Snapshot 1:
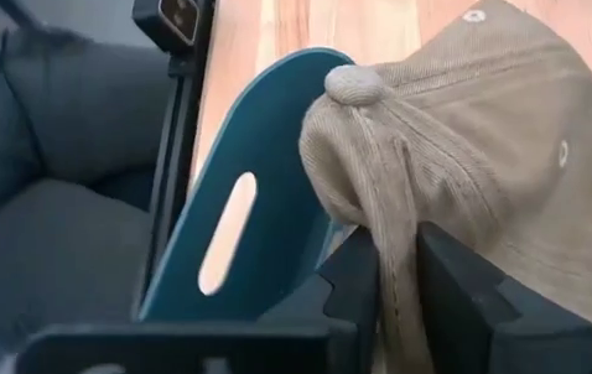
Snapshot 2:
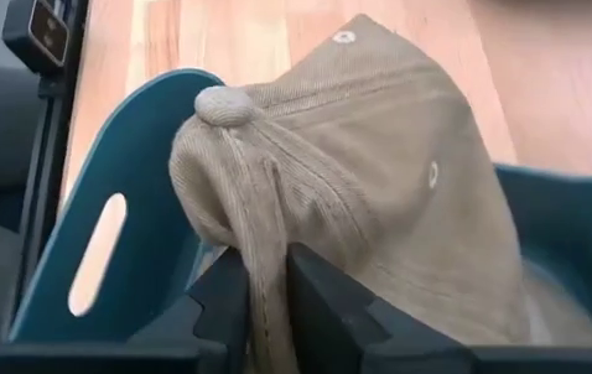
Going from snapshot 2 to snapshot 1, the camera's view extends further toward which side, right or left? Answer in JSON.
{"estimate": "left"}
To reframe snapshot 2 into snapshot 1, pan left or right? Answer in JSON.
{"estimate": "left"}
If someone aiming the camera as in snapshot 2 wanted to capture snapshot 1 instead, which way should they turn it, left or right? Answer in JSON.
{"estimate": "left"}
